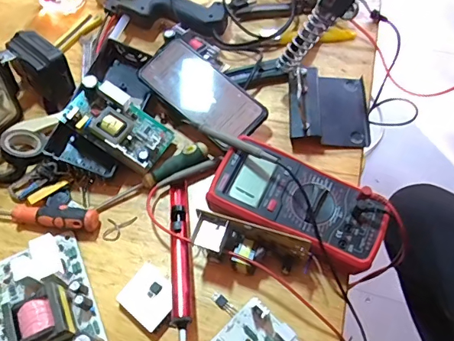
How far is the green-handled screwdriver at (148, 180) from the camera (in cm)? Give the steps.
Edges: (95, 209), (208, 150)
Actual size across the view ≈ 15.2 cm
Size in pixels = √((208 - 95)² + (209 - 150)²) = 127 px
Focal length ≈ 430 px
Distance = focal length × actual size / size in pixels = 430 × 15.2 / 127 = 51.5 cm
